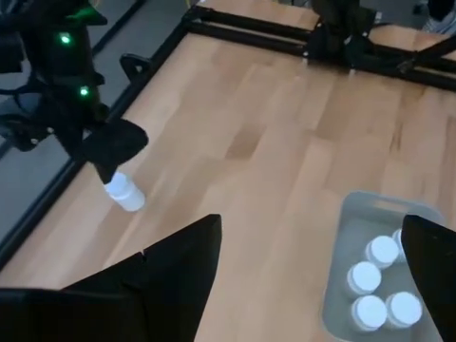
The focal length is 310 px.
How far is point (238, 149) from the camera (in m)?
0.58
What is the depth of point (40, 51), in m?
0.31
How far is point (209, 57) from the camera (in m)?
0.72
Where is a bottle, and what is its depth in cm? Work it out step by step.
Pixel: (122, 189)
Edges: (116, 201), (134, 184)
Size in pixels = √((134 − 116)² + (201 − 184)²) = 25 px
True size ≈ 3.7 cm
Distance from the camera = focal length × true size ÷ size in pixels = 310 × 3.7 ÷ 25 = 45.9 cm
